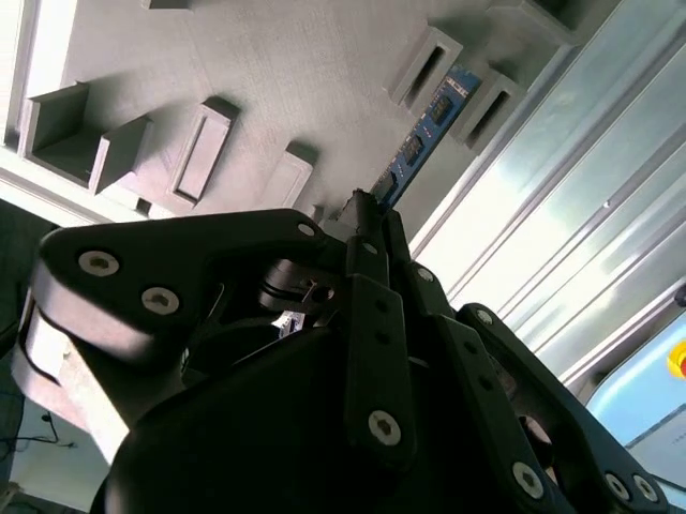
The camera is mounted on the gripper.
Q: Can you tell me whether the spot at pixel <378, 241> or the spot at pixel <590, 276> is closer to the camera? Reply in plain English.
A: In this photo, of the spot at pixel <378, 241> and the spot at pixel <590, 276>, the one closer to the camera is the spot at pixel <378, 241>.
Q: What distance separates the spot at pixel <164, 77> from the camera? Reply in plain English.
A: The camera depth at the spot at pixel <164, 77> is 0.214 meters.
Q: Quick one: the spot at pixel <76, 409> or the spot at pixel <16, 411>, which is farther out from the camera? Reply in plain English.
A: Of the spot at pixel <16, 411> and the spot at pixel <76, 409>, the more distant from the viewpoint is the spot at pixel <16, 411>.
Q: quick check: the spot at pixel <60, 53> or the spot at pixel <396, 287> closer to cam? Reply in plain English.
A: Comparing how far the spot at pixel <60, 53> and the spot at pixel <396, 287> are from the camera, the nearer is the spot at pixel <396, 287>.
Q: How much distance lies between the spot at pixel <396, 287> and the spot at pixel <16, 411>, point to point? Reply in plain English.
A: The estimated distance from the spot at pixel <16, 411> to the spot at pixel <396, 287> is 1.895 meters.
